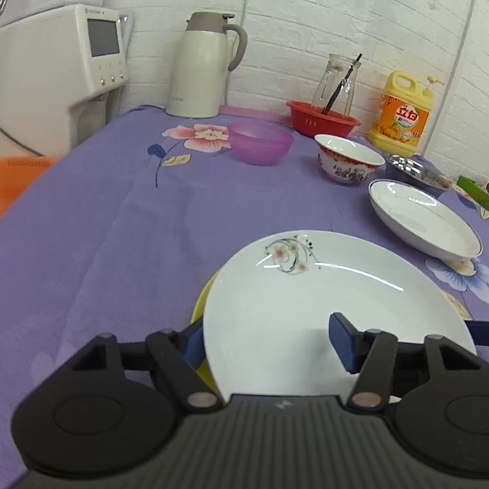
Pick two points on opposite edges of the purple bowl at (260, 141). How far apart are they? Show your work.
Actual span ~ 9.0 cm
Edges: (228, 140), (291, 147)
Span in pixels = sqrt((291 - 228)**2 + (147 - 140)**2) = 63 px
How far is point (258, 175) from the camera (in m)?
0.36
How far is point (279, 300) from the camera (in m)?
0.17
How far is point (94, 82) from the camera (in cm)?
38.9
